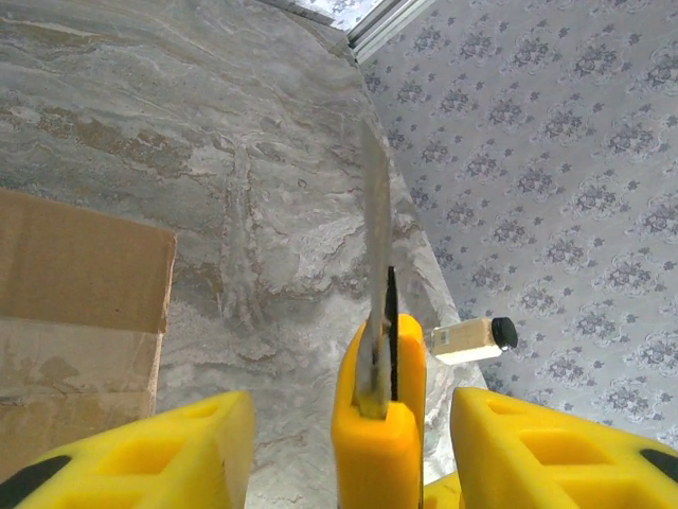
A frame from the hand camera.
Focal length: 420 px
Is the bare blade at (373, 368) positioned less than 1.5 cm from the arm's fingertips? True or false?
false
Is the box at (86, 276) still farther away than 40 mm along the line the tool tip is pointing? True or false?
true
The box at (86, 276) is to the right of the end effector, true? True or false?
false
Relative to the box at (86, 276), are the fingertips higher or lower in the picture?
lower
